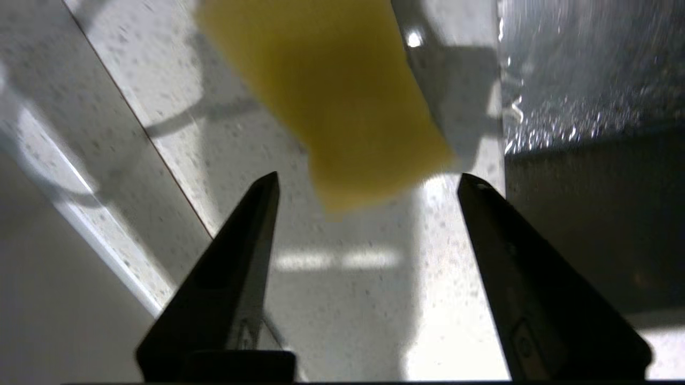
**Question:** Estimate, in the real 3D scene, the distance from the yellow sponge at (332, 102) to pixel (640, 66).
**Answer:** I'd say 363 millimeters.

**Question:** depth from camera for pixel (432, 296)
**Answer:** About 208 millimeters from the camera.

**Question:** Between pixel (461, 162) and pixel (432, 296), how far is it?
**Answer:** Around 91 millimeters.

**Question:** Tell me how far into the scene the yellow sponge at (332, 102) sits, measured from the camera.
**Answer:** Estimated at 137 millimeters.

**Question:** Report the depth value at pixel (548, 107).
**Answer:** It's roughly 358 millimeters from the lens.

